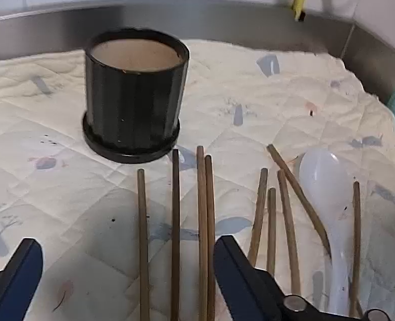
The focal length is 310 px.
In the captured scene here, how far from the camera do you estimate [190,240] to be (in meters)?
0.276

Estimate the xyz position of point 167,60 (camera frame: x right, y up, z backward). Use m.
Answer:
(-0.029, 0.105, -0.317)

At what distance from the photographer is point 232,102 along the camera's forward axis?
1.431 feet

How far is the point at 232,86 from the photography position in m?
0.465

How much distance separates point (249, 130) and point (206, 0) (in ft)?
0.670

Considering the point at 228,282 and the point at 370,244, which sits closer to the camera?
the point at 228,282

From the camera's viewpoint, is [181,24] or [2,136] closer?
[2,136]

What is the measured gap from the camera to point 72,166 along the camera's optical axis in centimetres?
30.2

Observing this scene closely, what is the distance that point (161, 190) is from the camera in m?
0.308

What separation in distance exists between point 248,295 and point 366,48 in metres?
0.659

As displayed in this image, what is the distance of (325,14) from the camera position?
54.2 cm

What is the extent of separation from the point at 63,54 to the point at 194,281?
0.322 metres

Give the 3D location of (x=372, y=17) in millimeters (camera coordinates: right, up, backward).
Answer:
(401, 298, -551)

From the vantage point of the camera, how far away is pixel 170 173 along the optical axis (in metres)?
0.326

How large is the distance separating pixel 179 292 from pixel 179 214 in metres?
0.078

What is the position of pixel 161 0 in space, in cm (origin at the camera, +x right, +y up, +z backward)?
(-4.0, 22.0, -39.0)

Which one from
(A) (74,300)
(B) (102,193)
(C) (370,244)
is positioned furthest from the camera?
(C) (370,244)

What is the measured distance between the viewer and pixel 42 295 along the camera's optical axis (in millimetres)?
207

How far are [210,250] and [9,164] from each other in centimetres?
22.2

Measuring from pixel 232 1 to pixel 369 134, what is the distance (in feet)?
0.996

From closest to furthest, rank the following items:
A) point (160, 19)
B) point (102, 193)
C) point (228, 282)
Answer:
1. point (228, 282)
2. point (102, 193)
3. point (160, 19)

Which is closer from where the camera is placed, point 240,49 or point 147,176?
point 147,176

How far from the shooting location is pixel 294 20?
507 millimetres
